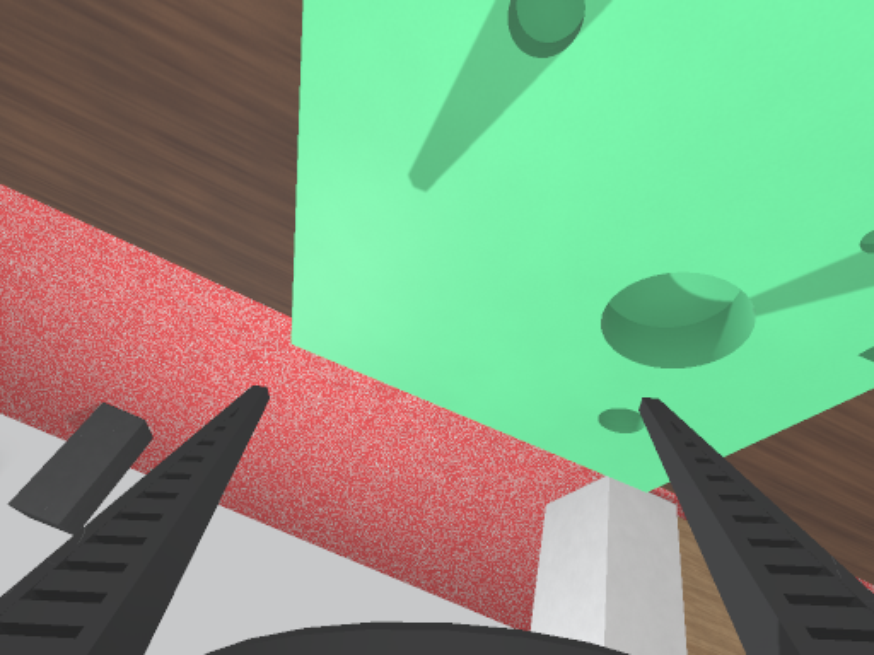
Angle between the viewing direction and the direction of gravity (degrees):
50°
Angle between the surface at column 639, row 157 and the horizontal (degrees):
0°
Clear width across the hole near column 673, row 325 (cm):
4 centimeters
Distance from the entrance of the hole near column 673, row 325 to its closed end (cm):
2 centimeters
